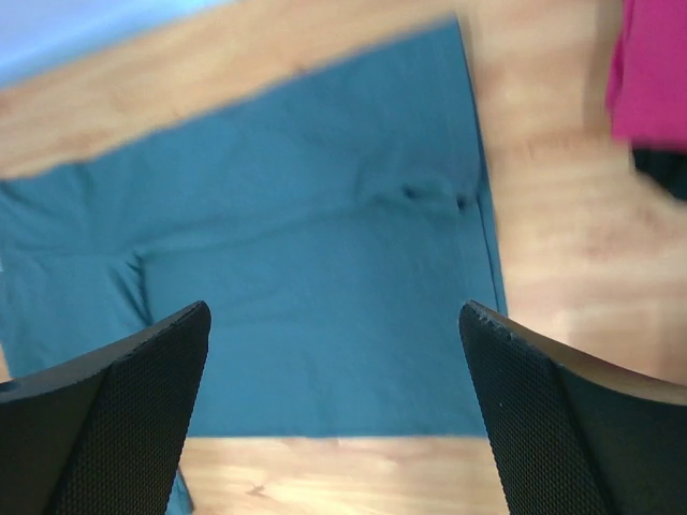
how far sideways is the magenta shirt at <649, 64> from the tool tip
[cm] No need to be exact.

Right 18 centimetres.

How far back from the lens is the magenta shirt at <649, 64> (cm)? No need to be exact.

24 centimetres.

